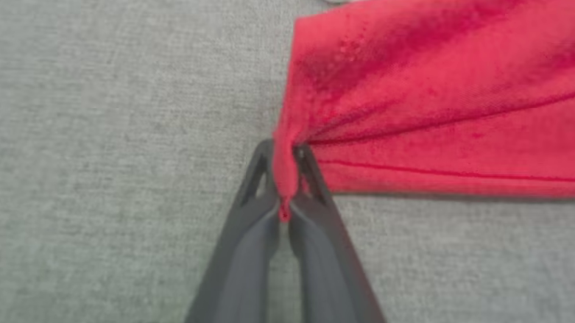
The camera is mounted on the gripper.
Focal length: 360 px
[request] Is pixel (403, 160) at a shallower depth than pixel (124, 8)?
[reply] Yes.
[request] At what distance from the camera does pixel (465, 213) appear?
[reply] 11 centimeters.
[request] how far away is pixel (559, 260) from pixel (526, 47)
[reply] 8 centimeters.
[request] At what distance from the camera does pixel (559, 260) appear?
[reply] 11 centimeters.
